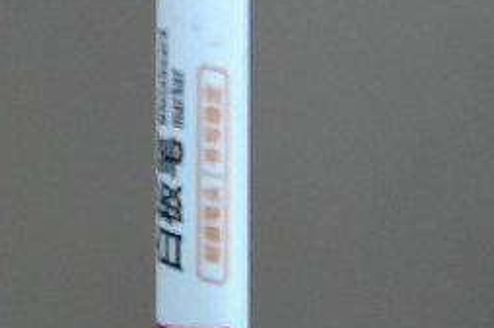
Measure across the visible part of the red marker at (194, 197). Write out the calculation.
True span: about 1.4 cm
Endpoints: (156, 197), (247, 197)
Span in pixels = 247 - 156 = 91 px
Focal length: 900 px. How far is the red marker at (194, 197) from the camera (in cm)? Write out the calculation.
Distance = focal length * true span / span in pixels = 900 * 1.4 / 91 = 13.8 cm
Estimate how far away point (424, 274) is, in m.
0.399
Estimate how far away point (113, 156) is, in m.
0.397
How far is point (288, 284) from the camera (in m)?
0.397
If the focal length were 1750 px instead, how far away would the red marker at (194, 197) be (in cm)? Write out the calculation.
Distance = focal length * true span / span in pixels = 1750 * 1.4 / 91 = 26.9 cm
